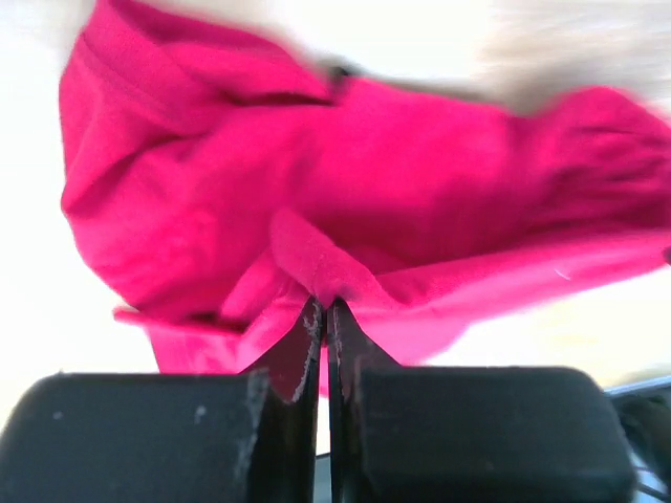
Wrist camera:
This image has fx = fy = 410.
Range to the spot at pixel column 469, row 250? -> 24 centimetres
What distance separates the spot at pixel column 445, row 350 from the camera? -> 29 centimetres
I need to know: is the spot at pixel column 389, row 230 over 15 centimetres from the camera? -> Yes
What's the distance to the spot at pixel column 628, row 246 from the camera position? -> 22 centimetres
Need depth of the spot at pixel column 259, row 79 from the camera. -> 18 centimetres
What's the length of the vector from the spot at pixel column 445, row 350 to the spot at pixel column 628, row 246? -> 13 centimetres
